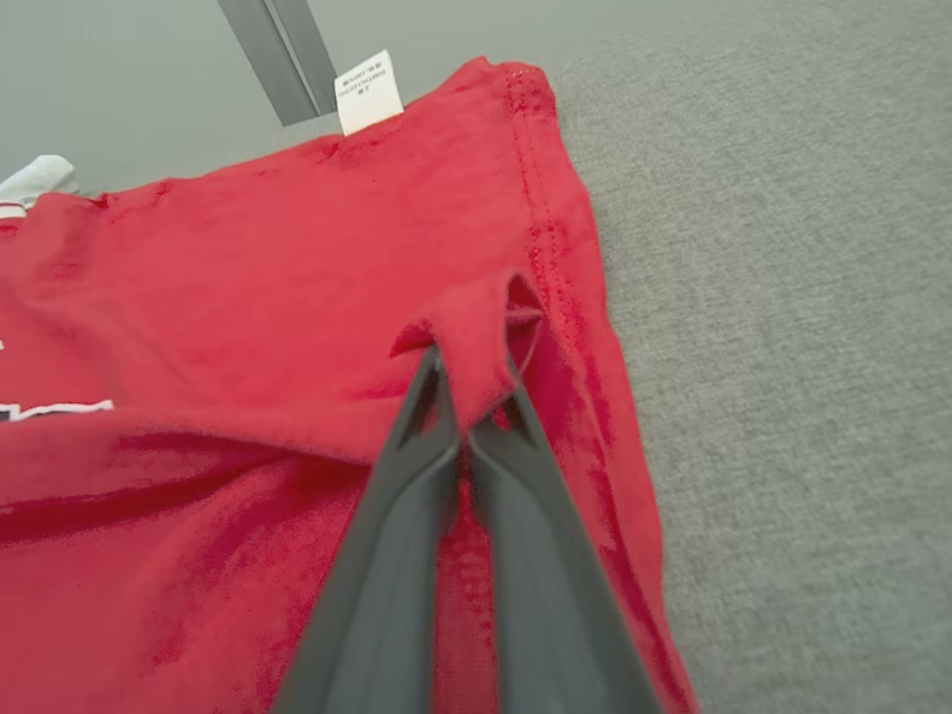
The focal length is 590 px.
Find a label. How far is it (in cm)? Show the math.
Location: (366, 87)
Opposite edges: (338, 104), (395, 80)
Size in pixels = √((395 − 338)² + (104 − 80)²) = 62 px
Real size ≈ 2.5 cm
Depth = focal length × real size ÷ size in pixels = 590 × 2.5 ÷ 62 = 23.8 cm
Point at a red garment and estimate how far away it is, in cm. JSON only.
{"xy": [29, 574], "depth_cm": 13.1}
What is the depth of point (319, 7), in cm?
54.7
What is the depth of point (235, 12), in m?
0.545
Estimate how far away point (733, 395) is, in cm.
12.7
